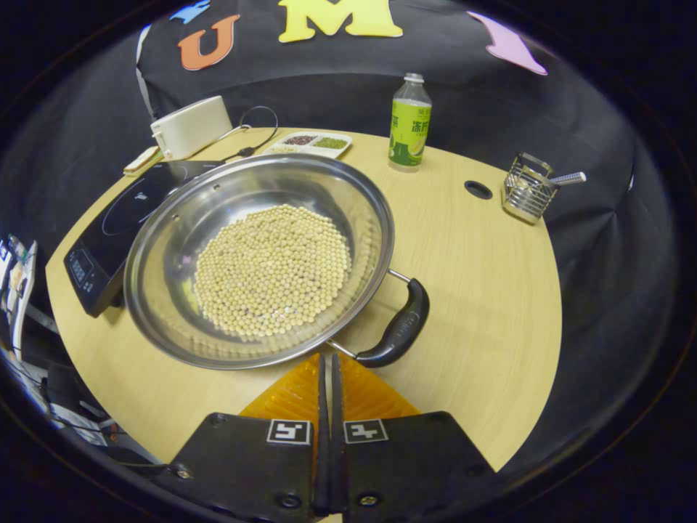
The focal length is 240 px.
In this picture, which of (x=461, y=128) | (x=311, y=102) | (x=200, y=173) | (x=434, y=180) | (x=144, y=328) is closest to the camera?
(x=144, y=328)

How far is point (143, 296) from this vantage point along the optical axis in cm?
14.9

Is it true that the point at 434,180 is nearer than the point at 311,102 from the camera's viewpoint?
Yes

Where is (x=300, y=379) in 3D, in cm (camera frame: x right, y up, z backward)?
(-2.4, -7.1, -10.7)

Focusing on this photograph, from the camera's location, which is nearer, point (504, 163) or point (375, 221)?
point (375, 221)

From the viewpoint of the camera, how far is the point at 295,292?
21.5 centimetres

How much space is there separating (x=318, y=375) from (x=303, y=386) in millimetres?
14

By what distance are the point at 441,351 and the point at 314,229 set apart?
19.6cm

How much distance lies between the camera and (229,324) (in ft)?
0.622

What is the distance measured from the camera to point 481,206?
33.6 centimetres

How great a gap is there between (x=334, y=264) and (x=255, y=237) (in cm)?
9.9

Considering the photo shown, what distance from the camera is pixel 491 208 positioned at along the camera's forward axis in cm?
33.4

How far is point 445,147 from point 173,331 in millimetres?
717

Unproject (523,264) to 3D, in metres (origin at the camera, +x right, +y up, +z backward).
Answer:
(0.247, -0.003, -0.260)

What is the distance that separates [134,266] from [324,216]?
217 mm

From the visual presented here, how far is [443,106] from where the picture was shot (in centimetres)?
43.7

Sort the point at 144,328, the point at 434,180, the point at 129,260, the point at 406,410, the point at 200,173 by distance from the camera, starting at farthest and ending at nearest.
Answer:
the point at 434,180
the point at 200,173
the point at 129,260
the point at 144,328
the point at 406,410

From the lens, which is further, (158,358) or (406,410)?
(158,358)

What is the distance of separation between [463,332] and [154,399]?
0.341 metres

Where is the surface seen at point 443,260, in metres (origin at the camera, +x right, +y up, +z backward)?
(0.114, 0.002, -0.264)

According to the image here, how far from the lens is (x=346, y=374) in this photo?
0.115 meters

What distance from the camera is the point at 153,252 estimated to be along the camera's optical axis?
0.609 feet

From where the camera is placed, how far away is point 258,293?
0.702 feet
